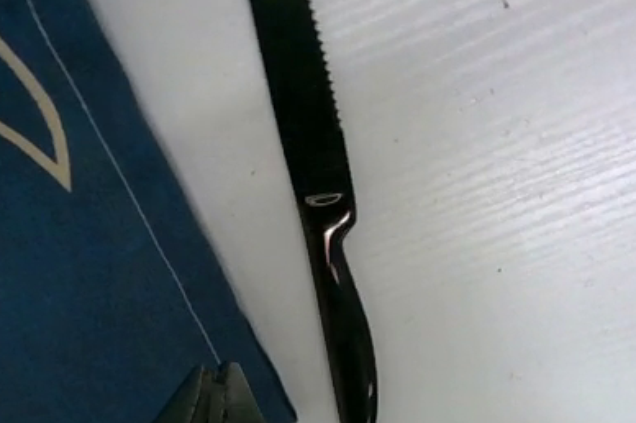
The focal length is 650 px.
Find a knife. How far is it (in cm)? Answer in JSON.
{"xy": [282, 17], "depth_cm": 19.3}
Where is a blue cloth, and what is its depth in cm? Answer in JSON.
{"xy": [53, 292], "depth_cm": 24.7}
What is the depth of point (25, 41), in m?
0.203
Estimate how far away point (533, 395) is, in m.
0.249
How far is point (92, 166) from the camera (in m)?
0.220
